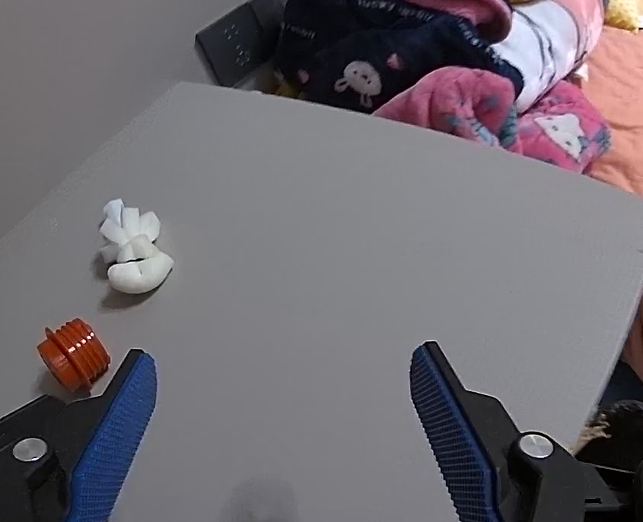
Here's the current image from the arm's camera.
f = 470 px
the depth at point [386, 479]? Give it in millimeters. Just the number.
180
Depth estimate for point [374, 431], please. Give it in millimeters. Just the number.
196
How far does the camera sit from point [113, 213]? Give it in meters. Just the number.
0.338
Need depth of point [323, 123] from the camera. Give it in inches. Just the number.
13.9
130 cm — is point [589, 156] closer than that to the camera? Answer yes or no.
Yes.
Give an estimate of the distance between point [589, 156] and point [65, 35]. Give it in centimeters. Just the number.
62.7
